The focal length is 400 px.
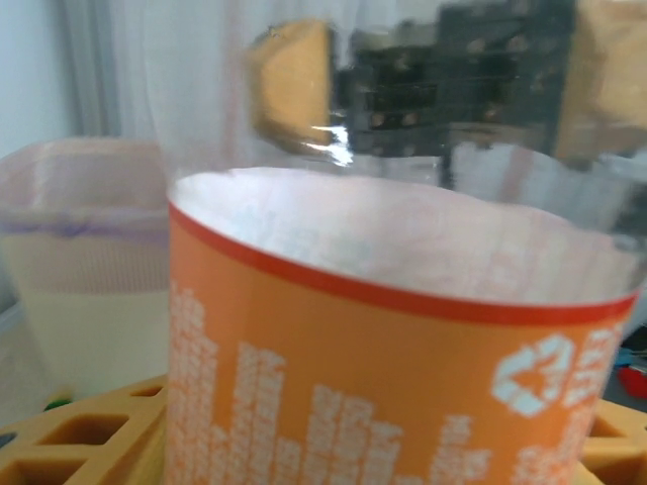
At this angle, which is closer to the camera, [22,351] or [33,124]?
[22,351]

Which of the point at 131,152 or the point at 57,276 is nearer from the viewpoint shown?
the point at 57,276

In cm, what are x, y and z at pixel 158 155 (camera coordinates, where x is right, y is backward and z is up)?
(-25.9, -63.1, 13.7)

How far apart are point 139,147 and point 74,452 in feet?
2.085

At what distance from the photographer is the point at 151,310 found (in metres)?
0.480

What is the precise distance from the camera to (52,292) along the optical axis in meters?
0.436

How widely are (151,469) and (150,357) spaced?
51.4cm

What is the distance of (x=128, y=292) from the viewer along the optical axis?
45.6 centimetres

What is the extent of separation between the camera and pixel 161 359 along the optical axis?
1.750 ft

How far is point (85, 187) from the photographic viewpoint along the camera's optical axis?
0.599 meters

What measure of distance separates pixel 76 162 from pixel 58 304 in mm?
237

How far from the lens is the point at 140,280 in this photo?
17.80 inches

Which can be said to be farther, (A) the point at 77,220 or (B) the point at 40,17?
(B) the point at 40,17

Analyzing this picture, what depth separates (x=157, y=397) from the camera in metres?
0.076

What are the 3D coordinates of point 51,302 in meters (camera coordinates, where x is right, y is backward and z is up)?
(-0.305, -0.444, -0.071)

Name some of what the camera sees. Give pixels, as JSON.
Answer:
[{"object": "orange label", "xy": [395, 394]}]

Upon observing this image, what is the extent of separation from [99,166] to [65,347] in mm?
278

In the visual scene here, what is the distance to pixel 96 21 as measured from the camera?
678mm
